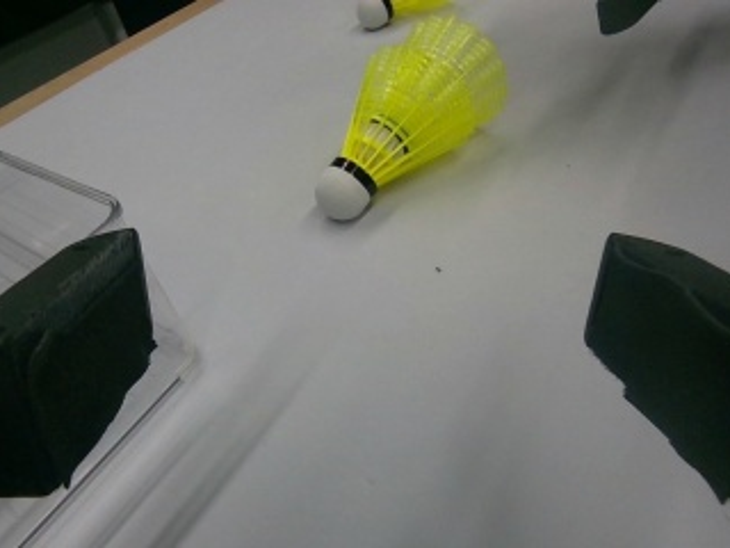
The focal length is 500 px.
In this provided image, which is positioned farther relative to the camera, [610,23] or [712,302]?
[610,23]

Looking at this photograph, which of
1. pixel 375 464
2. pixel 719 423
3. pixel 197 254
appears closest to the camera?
pixel 719 423

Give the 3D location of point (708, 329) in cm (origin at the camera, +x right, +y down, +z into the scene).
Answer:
(4.6, 0.8, 7.0)

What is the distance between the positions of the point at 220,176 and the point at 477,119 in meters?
0.150

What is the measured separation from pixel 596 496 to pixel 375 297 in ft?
0.344

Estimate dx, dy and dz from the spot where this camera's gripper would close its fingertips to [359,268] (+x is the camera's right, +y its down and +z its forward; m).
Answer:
(-0.006, -0.005, 0.113)

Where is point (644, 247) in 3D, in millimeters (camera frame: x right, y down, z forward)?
(46, -4, 84)

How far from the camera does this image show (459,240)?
0.229 metres

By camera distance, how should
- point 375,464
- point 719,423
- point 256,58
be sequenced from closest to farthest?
point 719,423, point 375,464, point 256,58

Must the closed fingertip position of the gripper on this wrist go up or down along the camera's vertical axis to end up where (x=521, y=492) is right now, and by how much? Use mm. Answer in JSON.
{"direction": "down", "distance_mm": 63}

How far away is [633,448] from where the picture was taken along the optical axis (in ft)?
0.514

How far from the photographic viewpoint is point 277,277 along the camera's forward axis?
0.227 meters

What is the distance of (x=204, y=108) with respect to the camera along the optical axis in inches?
14.01

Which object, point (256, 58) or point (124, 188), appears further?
point (256, 58)

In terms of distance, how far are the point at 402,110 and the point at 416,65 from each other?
0.027 metres

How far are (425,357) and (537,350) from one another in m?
0.040

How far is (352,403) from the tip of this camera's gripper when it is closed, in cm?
8.0

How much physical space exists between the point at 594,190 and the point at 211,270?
7.37 inches

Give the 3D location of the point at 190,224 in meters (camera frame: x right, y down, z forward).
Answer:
(-0.094, -0.027, 0.262)

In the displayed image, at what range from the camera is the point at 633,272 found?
8.2 cm

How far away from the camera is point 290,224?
0.252 m

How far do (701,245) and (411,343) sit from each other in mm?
127

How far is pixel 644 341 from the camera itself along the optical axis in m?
0.081

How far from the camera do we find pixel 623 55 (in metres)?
0.332

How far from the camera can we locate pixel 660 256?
82 millimetres

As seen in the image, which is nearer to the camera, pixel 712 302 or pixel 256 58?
pixel 712 302

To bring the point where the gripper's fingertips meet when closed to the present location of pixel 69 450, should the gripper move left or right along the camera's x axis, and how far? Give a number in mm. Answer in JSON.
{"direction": "left", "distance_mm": 46}
